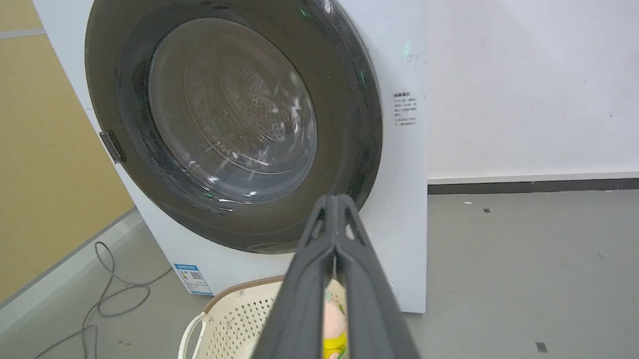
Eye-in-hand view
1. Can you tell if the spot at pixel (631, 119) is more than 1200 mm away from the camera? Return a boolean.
False
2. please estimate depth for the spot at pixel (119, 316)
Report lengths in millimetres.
Roughly 775 mm
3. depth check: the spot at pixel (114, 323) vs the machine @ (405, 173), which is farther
The spot at pixel (114, 323)
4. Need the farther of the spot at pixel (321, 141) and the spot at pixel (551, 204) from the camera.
The spot at pixel (551, 204)
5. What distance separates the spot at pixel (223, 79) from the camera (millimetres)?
Roughly 474 mm
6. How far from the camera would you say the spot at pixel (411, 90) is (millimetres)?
Roughly 369 mm
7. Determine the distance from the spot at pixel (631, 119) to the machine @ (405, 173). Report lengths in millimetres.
Roughly 837 mm
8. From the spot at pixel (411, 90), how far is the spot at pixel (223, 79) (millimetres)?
Roughly 303 mm
